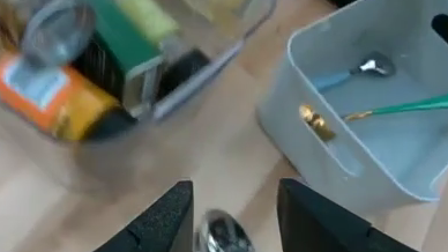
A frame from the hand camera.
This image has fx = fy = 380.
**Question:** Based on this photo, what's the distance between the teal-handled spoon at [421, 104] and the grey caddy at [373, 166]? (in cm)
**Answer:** 13.7 centimetres

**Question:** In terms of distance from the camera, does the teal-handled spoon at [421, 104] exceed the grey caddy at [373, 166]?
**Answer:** yes

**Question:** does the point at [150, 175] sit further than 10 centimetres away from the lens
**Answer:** yes

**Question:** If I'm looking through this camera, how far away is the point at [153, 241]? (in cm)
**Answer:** 6.9 centimetres

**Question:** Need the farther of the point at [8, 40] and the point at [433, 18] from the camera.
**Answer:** the point at [433, 18]

